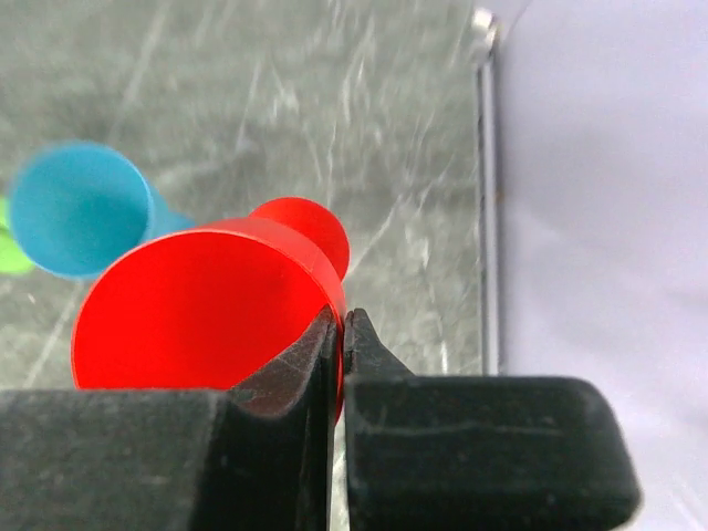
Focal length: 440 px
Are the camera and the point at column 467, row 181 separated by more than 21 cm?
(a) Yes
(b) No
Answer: a
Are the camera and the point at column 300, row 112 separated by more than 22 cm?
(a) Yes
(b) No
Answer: a
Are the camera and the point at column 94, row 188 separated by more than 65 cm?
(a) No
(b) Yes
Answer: a
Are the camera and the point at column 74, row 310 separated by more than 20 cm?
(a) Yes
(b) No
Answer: a
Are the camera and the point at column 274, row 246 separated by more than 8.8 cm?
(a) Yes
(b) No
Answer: a
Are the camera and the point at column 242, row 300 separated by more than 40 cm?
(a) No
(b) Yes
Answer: a
